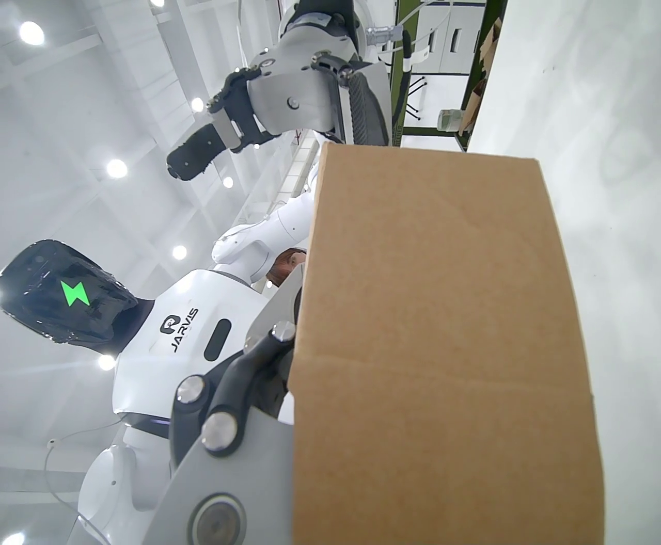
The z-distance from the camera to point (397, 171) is 3in.
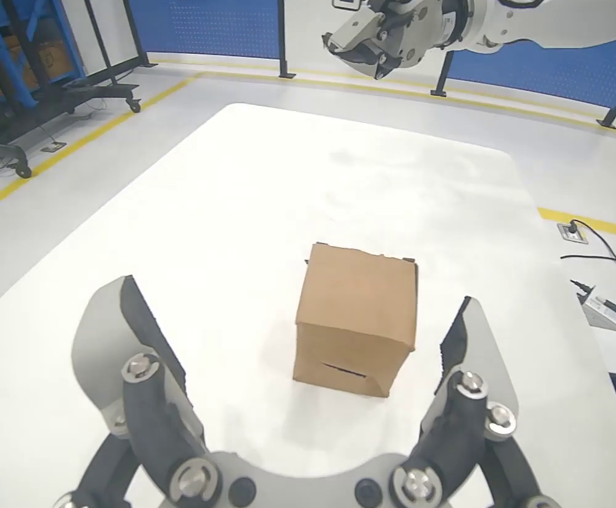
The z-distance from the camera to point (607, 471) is 8in.
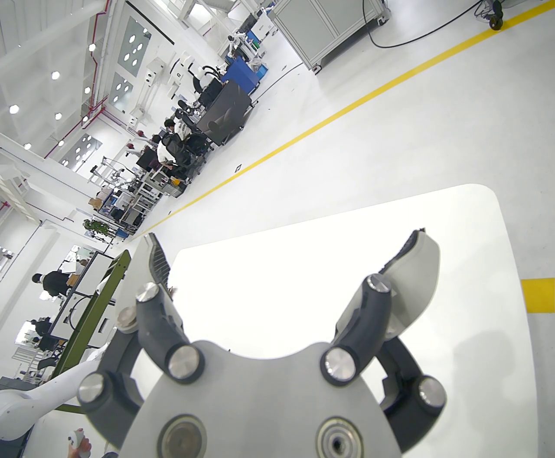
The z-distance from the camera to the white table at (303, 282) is 15in.
